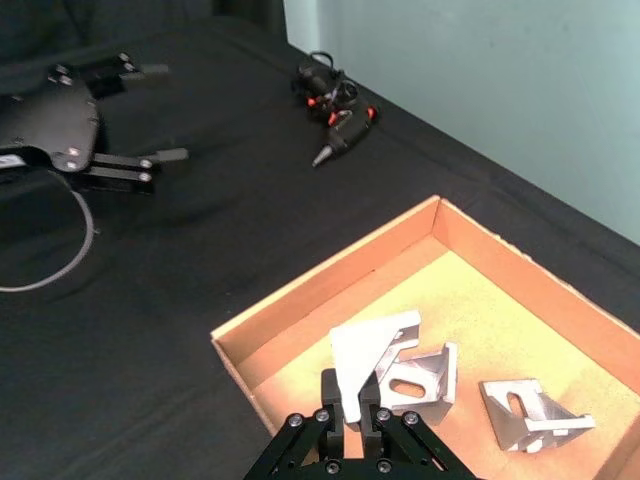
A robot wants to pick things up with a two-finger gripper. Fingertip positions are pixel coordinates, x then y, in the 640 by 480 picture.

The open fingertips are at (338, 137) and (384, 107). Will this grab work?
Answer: No

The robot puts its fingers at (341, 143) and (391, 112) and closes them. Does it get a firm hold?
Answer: No

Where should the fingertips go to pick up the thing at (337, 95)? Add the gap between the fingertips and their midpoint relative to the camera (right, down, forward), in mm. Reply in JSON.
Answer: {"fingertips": [[313, 123], [364, 96]], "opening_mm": 84, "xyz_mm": [24, -148, 443]}

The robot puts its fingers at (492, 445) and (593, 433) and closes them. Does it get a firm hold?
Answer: Yes

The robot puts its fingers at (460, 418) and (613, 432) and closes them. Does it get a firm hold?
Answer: Yes

